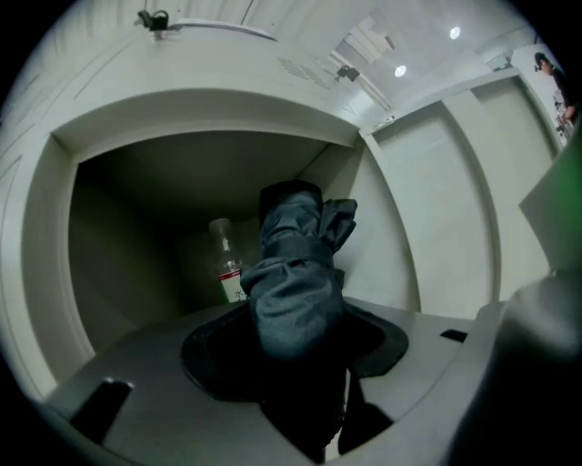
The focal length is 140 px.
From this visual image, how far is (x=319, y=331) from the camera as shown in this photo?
77 millimetres

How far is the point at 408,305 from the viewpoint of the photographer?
130mm

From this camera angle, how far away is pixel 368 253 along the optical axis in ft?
0.56

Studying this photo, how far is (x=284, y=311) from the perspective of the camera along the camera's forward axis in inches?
3.12

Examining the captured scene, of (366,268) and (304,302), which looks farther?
(366,268)

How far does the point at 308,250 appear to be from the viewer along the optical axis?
0.324 ft

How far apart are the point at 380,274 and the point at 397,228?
67 millimetres

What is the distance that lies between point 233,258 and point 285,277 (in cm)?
16.2

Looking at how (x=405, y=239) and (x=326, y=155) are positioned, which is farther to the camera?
(x=326, y=155)

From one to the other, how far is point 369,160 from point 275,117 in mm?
118

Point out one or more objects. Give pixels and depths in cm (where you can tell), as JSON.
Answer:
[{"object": "folded dark umbrella", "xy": [296, 272], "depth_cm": 8.8}, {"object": "clear bottle", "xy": [225, 263]}]

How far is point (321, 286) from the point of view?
9.0 cm

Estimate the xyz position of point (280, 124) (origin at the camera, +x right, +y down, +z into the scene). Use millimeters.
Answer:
(-8, -78, 83)

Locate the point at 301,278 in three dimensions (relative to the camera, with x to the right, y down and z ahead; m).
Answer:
(0.006, 0.030, 0.086)

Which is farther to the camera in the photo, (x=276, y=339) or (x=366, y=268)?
(x=366, y=268)

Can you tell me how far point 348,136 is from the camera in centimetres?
12.2

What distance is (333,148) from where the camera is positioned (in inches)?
6.82

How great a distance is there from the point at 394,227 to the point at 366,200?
4.7cm
